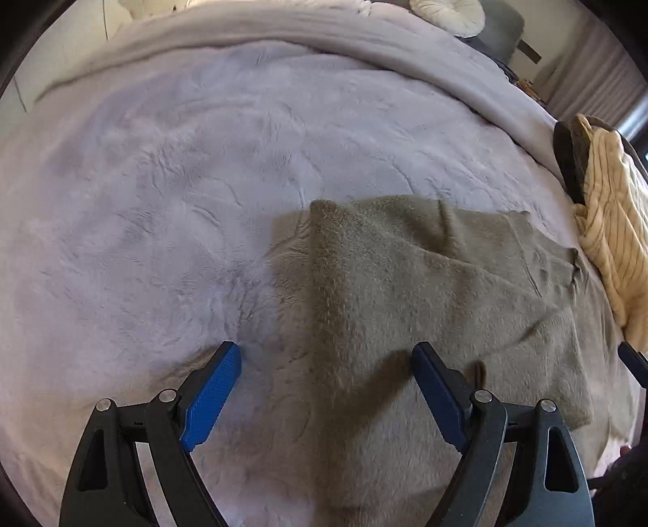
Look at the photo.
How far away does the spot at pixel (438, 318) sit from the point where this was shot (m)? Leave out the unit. 0.123
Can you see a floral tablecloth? No
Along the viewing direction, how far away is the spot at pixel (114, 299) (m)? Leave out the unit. 0.092
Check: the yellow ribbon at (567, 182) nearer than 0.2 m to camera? Not in this picture
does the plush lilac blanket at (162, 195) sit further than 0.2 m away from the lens No
